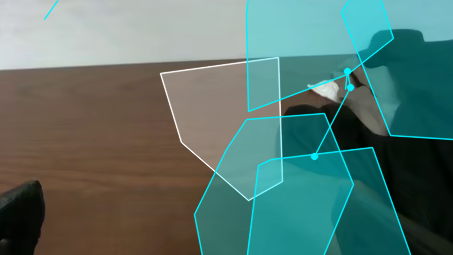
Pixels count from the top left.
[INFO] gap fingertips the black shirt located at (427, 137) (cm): 29.6
